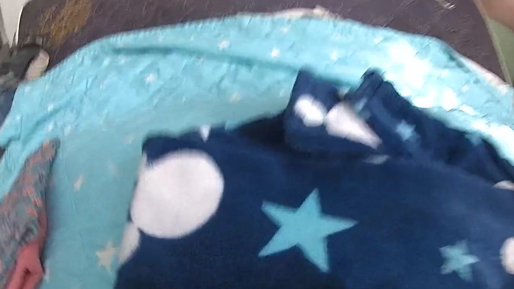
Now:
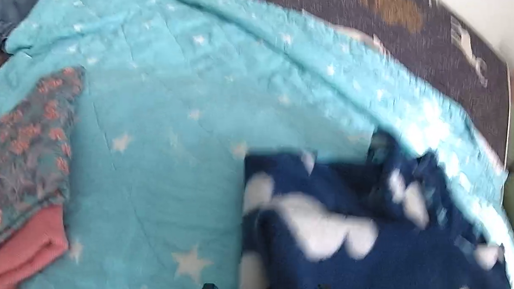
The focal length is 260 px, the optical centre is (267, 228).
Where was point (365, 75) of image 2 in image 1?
[312, 44]
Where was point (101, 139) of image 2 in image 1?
[68, 186]
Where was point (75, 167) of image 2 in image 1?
[51, 213]
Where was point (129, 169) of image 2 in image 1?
[82, 200]
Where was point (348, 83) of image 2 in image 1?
[295, 58]
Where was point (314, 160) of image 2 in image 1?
[212, 127]
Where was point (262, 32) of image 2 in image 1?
[201, 48]
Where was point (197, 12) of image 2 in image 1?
[144, 55]
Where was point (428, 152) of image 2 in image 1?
[368, 72]
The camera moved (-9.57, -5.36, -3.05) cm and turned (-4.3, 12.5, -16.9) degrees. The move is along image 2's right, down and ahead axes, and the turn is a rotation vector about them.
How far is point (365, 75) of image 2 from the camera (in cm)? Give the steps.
Match in image 1: (312, 44)
Lens distortion: too large to triangulate
Depth: about 46.1 cm
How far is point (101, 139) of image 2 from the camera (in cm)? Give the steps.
Match in image 1: (68, 186)
Lens distortion: too large to triangulate
Depth: about 21.7 cm
